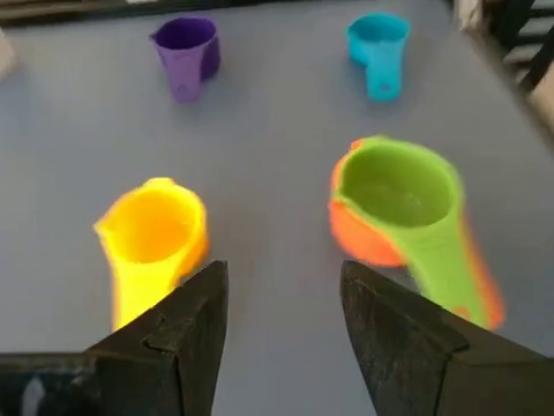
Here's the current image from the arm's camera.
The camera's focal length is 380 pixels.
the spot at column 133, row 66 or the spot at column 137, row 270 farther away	The spot at column 133, row 66
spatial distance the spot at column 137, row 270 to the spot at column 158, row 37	30 cm
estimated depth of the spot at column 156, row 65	46 cm
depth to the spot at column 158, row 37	42 cm
